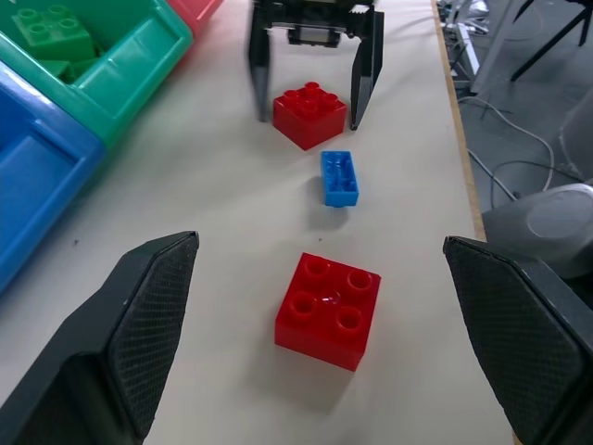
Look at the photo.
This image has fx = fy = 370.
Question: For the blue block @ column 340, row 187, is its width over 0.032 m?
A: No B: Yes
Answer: A

